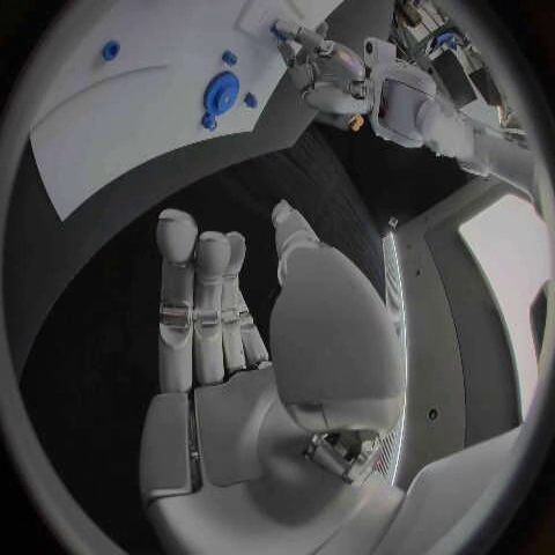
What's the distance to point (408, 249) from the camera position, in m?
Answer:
1.793 meters
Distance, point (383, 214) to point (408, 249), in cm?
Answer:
80.2 centimeters
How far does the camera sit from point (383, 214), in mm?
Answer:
2343 millimeters
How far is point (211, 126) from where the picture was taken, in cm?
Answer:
18.4 centimeters
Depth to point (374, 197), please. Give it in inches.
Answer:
89.6 inches
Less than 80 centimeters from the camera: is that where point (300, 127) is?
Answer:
yes
